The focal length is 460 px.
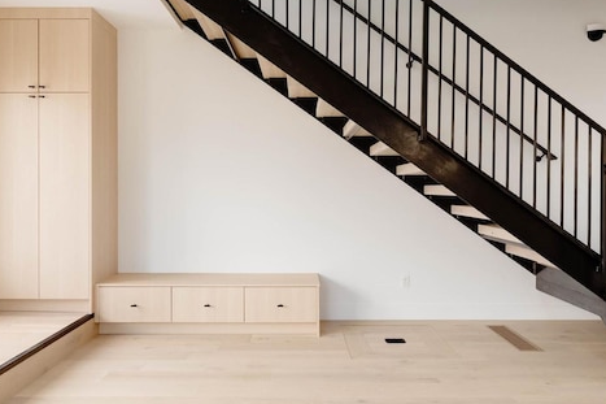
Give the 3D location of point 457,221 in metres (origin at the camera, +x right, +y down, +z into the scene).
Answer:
(1.57, 0.20, 4.61)

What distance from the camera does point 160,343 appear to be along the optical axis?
3.96 m

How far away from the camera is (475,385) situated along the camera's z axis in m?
3.10

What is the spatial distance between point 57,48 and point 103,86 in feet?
1.53

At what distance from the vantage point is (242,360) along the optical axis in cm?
357

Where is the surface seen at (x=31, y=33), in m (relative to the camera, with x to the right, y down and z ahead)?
(-2.37, -1.48, 4.02)

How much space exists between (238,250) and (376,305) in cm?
151

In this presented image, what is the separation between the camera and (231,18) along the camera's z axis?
3.43m

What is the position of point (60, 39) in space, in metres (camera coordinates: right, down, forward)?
(-2.12, -1.42, 4.02)

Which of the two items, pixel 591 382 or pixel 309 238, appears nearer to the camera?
pixel 591 382

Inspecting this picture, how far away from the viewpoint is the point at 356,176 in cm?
456

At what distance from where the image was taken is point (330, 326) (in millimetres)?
4441

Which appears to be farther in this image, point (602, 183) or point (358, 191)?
point (358, 191)

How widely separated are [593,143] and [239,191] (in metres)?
3.53

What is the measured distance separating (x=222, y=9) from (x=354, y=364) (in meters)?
2.87

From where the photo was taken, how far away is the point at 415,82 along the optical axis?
14.9 feet

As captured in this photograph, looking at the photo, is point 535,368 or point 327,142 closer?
point 535,368

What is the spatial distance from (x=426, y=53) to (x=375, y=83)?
131 centimetres

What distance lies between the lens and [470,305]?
4.59 meters

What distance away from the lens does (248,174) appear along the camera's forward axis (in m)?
4.58

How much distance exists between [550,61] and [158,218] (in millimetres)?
4258
